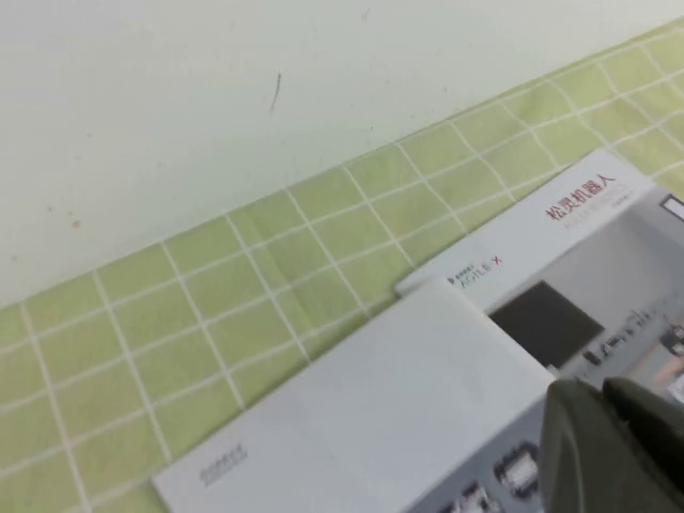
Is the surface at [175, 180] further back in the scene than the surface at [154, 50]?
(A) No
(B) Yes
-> B
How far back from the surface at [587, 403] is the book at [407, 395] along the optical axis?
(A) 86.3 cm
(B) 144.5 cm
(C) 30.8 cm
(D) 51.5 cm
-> C
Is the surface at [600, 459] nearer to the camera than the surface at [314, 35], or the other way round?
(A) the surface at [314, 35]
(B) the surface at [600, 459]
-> B
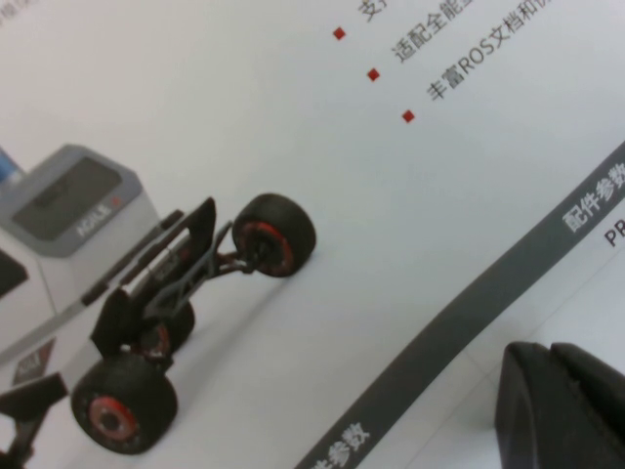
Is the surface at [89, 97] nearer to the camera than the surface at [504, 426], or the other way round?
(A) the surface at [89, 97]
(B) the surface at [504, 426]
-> B
